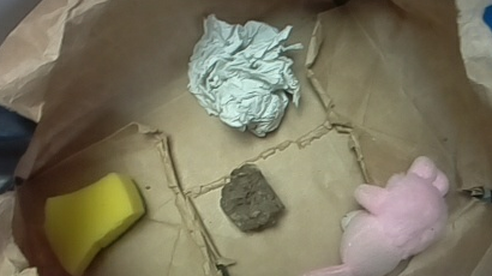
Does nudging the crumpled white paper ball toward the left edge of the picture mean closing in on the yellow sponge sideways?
Yes
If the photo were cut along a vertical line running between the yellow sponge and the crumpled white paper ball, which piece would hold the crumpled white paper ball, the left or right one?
Right
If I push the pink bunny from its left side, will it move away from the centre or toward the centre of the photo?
Away from the centre
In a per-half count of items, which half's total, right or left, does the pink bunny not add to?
Left
